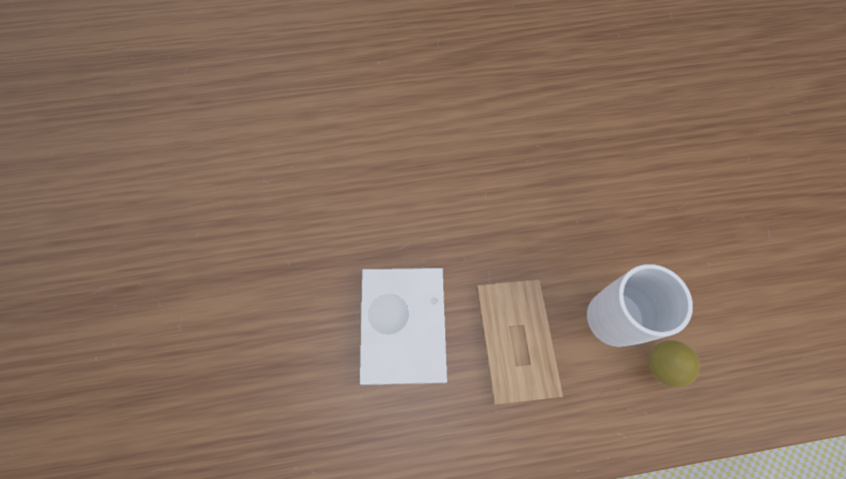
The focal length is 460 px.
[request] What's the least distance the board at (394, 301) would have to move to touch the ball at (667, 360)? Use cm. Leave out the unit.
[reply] 18
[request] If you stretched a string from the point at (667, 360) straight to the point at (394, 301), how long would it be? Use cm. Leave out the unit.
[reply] 24
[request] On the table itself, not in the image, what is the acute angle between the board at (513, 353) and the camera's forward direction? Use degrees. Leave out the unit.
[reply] 9
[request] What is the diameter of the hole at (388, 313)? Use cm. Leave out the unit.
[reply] 4
